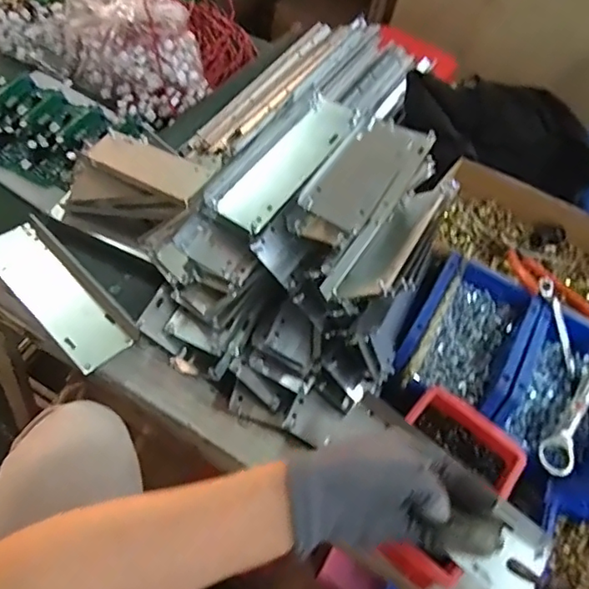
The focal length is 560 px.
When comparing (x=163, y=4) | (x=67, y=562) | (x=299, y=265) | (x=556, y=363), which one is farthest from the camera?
(x=163, y=4)

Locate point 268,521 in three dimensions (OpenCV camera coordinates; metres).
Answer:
(-0.019, 0.145, 0.374)

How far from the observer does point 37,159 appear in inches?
29.67

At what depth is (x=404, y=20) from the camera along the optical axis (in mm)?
1737

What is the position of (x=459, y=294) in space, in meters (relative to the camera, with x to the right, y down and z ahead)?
(0.178, -0.002, 0.631)

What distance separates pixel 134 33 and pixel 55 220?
0.386 meters

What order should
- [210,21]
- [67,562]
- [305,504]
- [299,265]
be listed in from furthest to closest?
[210,21] > [299,265] > [305,504] > [67,562]

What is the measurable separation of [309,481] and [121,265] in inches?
14.26

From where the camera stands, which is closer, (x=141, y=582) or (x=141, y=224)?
(x=141, y=582)

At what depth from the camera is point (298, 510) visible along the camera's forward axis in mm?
378

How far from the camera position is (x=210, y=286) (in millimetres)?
558

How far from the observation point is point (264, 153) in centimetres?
55.3

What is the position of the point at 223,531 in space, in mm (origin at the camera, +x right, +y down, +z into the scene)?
(-47, 149, 367)

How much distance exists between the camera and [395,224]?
1.990ft

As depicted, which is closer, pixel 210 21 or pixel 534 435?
pixel 534 435

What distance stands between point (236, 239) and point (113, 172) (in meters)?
0.205

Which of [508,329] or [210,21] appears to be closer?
[508,329]

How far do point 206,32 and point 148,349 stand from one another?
693 mm

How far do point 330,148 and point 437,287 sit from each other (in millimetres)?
183

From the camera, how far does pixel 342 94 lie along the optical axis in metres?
0.770

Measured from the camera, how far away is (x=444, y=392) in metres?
0.545

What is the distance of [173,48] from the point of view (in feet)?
2.852

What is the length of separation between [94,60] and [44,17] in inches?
6.02
